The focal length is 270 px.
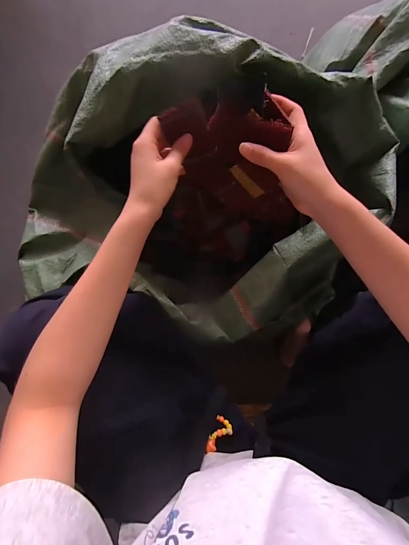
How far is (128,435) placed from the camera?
0.33 metres

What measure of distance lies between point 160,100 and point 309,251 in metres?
0.33

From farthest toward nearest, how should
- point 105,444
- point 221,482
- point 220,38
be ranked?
point 220,38 → point 105,444 → point 221,482

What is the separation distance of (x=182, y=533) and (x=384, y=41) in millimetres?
856

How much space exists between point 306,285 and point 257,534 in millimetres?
431

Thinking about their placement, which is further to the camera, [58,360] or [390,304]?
[390,304]

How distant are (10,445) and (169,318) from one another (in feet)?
0.77

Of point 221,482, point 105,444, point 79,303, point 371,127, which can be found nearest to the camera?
point 221,482

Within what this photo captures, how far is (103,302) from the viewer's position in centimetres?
29.2

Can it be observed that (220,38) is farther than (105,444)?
Yes

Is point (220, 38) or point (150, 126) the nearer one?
point (150, 126)

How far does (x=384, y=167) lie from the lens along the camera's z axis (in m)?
0.47

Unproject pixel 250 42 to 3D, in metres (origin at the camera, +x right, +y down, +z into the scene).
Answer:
(0.062, -0.309, 0.359)

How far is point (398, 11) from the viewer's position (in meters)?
0.55

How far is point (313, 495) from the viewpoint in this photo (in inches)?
8.75

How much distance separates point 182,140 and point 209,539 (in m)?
0.38

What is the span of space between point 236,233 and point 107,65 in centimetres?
33.5

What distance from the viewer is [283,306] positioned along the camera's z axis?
1.872 feet

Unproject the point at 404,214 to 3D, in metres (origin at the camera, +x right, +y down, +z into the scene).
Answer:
(0.536, -0.156, 0.716)

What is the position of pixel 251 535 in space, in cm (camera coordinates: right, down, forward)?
(3.7, 20.4, 20.8)

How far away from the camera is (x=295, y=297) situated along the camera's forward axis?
0.57m

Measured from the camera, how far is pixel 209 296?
1.839ft

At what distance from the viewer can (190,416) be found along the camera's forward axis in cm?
39.9
